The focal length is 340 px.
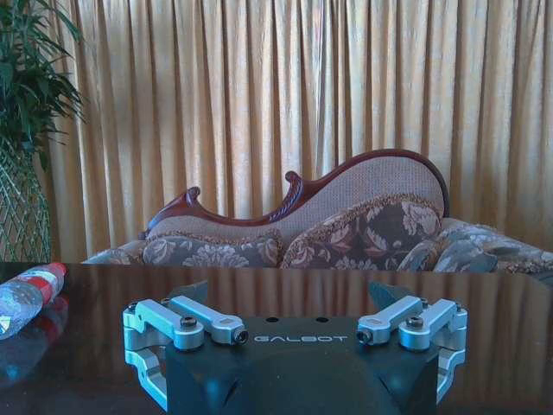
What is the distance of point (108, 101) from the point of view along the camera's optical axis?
245.6 centimetres

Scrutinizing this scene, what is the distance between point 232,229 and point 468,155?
1.632 metres

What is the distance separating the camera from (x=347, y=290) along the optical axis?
55.8cm

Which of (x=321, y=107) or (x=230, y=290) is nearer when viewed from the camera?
(x=230, y=290)

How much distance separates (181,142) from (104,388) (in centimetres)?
229.5

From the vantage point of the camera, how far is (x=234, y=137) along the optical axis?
2.379m

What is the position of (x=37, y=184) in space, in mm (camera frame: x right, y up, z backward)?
(-1383, 148, -1971)

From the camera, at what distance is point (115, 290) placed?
58.7 cm

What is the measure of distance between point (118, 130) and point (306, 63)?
56.61 inches

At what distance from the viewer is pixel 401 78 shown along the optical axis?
2238 mm

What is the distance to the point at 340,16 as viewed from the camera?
2.213 meters

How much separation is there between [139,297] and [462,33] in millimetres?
2488

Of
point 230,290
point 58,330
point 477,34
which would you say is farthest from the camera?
point 477,34

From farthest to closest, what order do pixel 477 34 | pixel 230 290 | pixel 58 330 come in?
1. pixel 477 34
2. pixel 230 290
3. pixel 58 330

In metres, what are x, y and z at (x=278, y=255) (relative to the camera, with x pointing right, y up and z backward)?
(0.030, -0.225, -1.666)

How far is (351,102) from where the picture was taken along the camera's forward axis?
7.504 ft

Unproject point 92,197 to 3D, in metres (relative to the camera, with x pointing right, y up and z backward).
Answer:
(-1.377, 0.092, -2.563)

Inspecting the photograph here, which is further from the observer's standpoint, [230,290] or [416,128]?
[416,128]

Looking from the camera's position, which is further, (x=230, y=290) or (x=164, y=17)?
(x=164, y=17)

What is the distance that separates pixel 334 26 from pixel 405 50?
494 millimetres

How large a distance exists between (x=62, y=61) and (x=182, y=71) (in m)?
0.871

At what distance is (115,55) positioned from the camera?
2.408 meters

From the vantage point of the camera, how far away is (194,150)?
242.2cm
